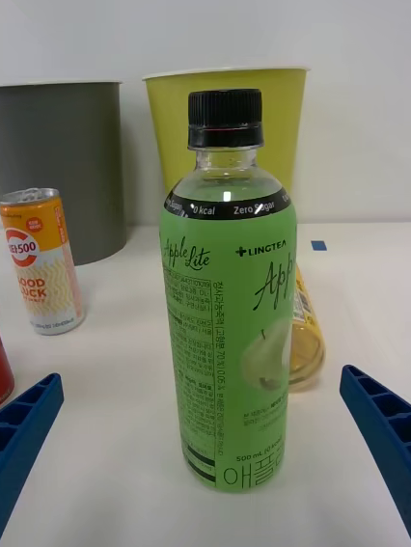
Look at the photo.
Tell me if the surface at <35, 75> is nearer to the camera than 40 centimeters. nope
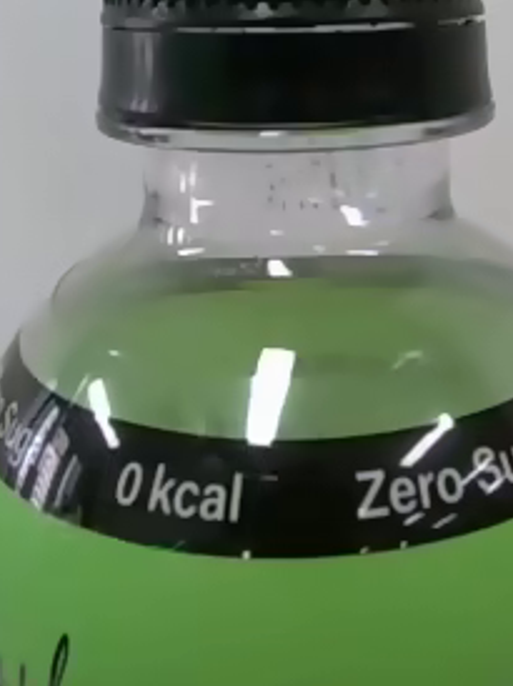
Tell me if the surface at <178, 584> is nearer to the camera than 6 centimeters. nope
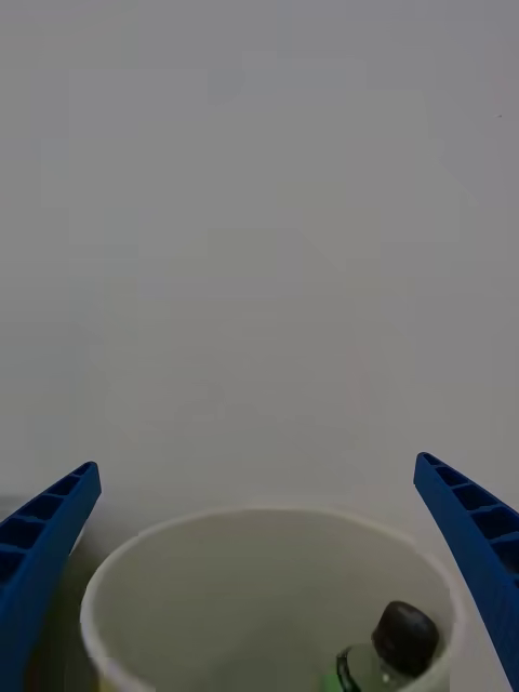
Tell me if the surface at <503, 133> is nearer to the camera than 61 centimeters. yep
